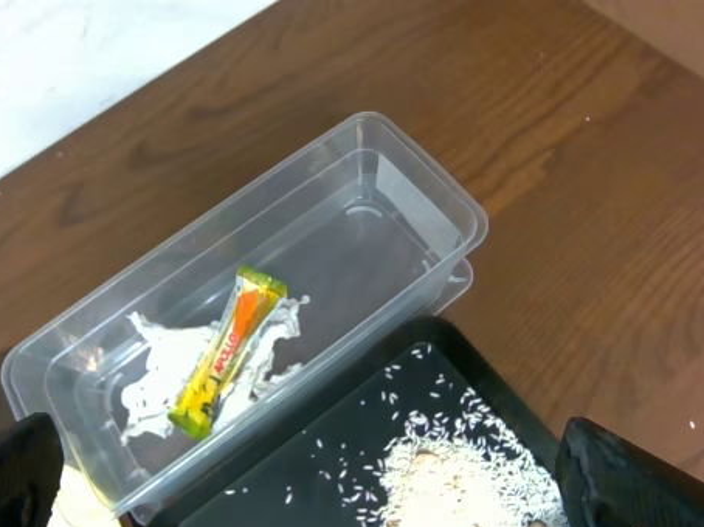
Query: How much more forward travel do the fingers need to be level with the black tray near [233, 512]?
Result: 19.3 centimetres
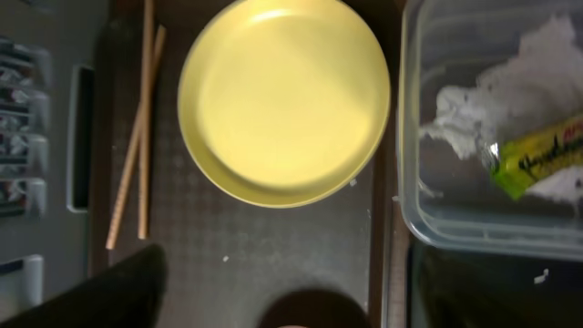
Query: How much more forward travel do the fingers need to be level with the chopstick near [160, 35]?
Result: 25.0 centimetres
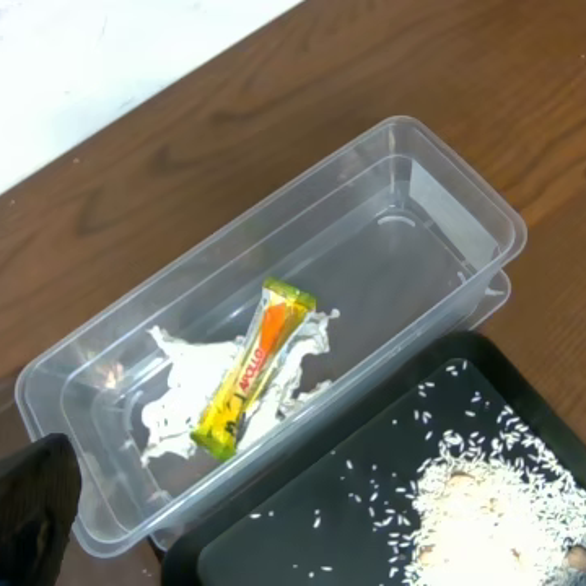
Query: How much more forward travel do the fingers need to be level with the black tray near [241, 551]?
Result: 18.8 centimetres
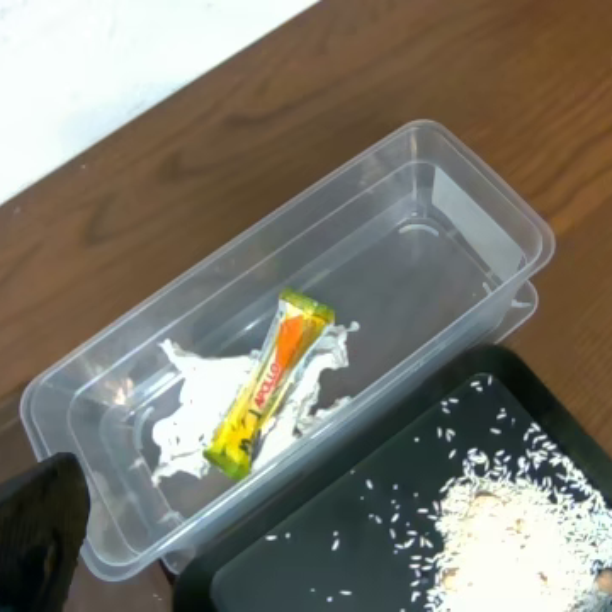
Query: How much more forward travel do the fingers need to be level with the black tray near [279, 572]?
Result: 18.8 centimetres
